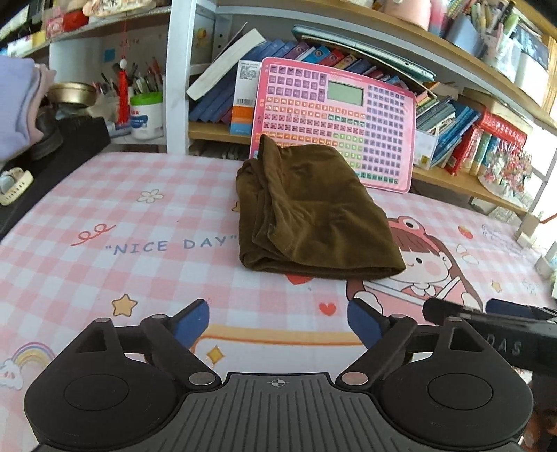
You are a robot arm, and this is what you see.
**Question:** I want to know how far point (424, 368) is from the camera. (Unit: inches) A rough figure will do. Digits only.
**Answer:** 2

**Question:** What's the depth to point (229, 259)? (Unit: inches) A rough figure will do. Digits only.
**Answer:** 11

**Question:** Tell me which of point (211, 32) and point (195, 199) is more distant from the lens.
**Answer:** point (211, 32)

